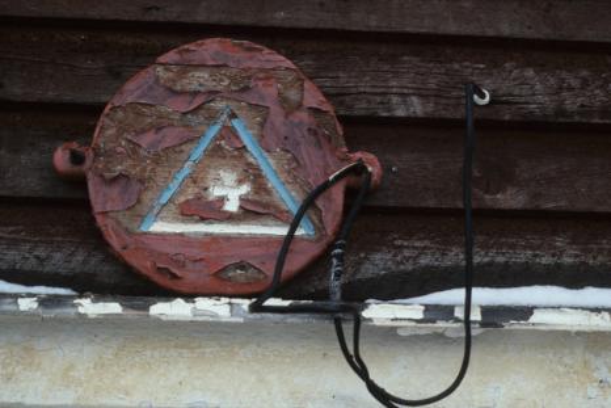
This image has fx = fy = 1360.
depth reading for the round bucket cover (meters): 1.58
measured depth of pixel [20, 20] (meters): 1.61
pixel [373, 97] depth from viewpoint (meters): 1.63
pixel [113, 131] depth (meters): 1.59
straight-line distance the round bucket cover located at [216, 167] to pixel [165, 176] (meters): 0.06
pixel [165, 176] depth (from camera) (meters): 1.58
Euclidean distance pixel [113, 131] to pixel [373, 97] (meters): 0.31
